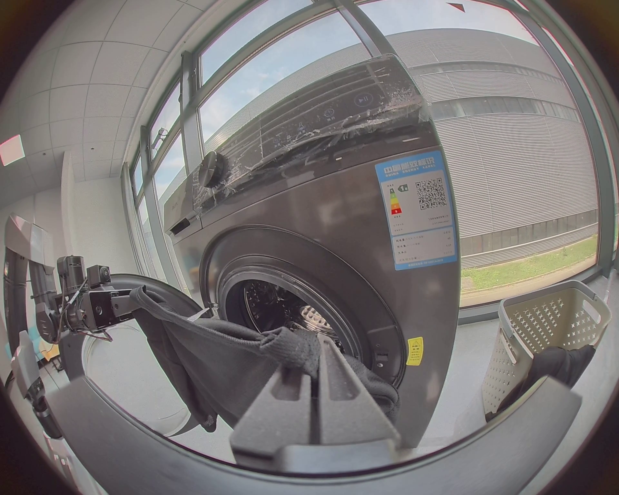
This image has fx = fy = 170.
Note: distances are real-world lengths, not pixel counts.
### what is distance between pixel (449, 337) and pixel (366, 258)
That's roughly 15 centimeters.

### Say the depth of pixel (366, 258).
Its depth is about 17 centimeters.

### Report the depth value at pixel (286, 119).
Roughly 16 centimeters from the viewpoint.

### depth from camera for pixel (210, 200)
The camera is 24 centimeters from pixel (210, 200).

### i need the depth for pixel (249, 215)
Pixel (249, 215) sits about 23 centimeters away.

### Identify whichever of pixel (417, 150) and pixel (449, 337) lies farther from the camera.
It would be pixel (449, 337).

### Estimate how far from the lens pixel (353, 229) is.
Depth: 17 centimeters.

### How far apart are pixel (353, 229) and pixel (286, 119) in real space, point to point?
Around 15 centimeters.

